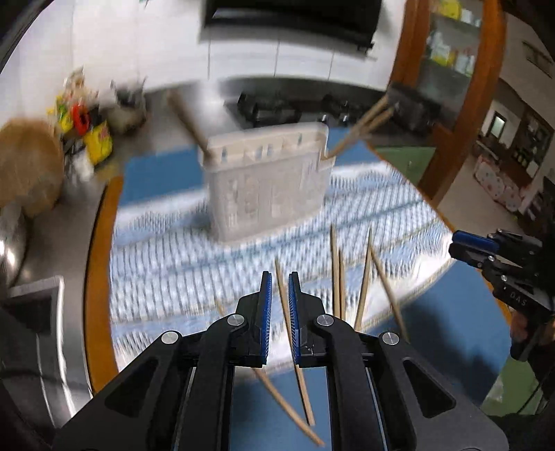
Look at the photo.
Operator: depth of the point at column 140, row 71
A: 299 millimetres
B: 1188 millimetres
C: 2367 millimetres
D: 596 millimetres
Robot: D
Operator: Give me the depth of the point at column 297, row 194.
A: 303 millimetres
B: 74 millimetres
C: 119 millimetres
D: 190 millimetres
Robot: A
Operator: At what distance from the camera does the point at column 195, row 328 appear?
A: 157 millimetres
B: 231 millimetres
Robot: B
